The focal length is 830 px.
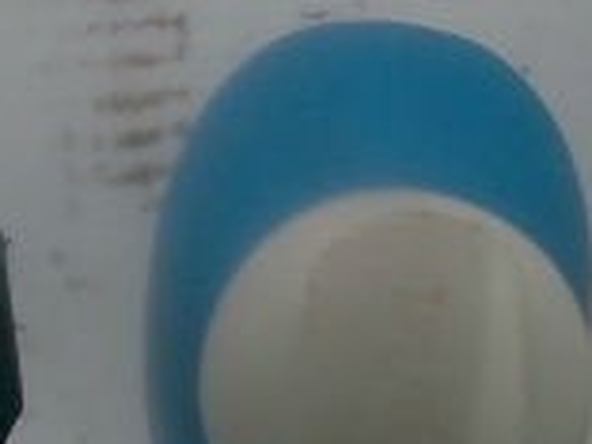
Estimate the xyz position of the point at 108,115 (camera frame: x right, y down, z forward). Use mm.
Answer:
(-58, -33, 252)

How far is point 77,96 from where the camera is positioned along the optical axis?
252 millimetres

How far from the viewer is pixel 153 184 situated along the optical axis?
254 millimetres

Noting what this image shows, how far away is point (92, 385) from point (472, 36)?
160mm

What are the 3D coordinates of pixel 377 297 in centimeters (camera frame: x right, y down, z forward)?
(0.6, 0.6, 6.1)

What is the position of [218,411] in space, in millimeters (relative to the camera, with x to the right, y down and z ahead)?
(-6, 15, 67)

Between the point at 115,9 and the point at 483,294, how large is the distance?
0.212 meters

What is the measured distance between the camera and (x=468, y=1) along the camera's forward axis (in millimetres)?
249

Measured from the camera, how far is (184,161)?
0.816 ft

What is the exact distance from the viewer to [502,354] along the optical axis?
0.062 metres

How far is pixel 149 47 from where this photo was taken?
0.250 m

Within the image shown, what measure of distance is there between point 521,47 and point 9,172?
162 mm

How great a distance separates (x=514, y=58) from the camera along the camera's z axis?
0.821ft

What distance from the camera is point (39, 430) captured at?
0.261m

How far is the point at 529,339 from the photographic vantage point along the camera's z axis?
0.063 m

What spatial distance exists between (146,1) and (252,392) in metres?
0.205
